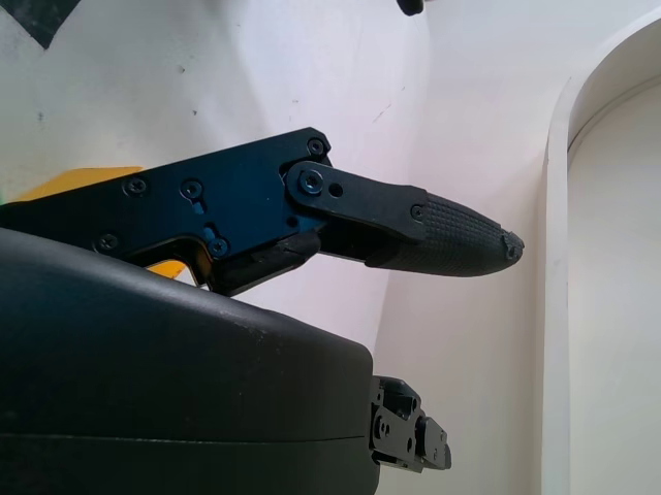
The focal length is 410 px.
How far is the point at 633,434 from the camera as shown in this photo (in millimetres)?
572

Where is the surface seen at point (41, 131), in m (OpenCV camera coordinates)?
(-0.127, -0.050, 0.172)

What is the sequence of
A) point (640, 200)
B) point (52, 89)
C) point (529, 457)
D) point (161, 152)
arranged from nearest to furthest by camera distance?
point (52, 89) < point (161, 152) < point (529, 457) < point (640, 200)

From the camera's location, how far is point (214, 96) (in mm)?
270

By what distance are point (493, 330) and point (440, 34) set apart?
68.1cm

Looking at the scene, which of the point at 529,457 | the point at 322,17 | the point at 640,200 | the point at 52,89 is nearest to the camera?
the point at 52,89

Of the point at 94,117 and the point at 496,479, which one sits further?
the point at 496,479

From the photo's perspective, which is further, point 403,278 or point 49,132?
point 403,278

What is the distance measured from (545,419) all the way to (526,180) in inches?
16.43

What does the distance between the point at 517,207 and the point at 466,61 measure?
0.372m

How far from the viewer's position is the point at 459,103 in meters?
0.835

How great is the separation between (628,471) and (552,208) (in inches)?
15.00

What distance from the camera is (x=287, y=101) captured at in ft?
1.176

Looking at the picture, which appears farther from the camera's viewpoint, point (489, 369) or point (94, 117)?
point (489, 369)

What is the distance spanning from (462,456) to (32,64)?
636mm

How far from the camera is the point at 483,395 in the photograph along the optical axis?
603 mm

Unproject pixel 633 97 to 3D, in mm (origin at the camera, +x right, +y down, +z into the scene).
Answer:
(581, -298, 792)

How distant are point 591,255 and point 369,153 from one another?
435 mm

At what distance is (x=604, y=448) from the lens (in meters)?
0.574

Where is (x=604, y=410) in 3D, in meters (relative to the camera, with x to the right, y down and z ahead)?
(0.392, 0.240, 0.592)

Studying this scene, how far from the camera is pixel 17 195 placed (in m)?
0.164

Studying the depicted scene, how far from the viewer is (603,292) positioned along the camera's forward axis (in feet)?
2.163

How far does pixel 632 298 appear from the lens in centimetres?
64.5
